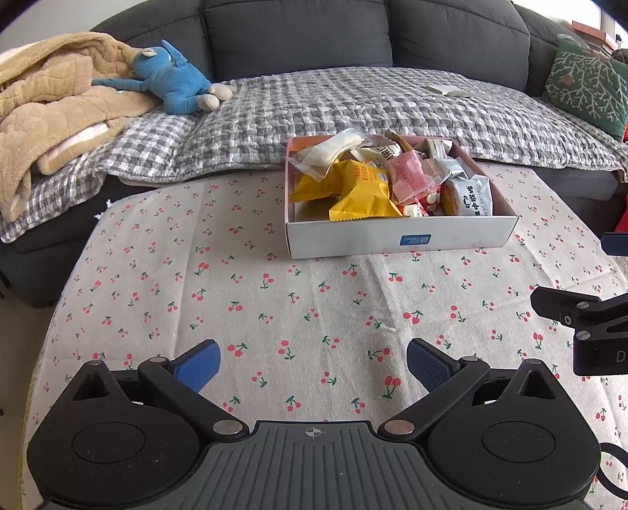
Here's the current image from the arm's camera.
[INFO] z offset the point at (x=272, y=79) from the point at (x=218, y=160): 22.8 cm
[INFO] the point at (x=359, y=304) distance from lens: 25.5 cm
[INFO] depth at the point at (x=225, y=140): 41.7 cm
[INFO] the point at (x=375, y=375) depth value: 21.1 cm
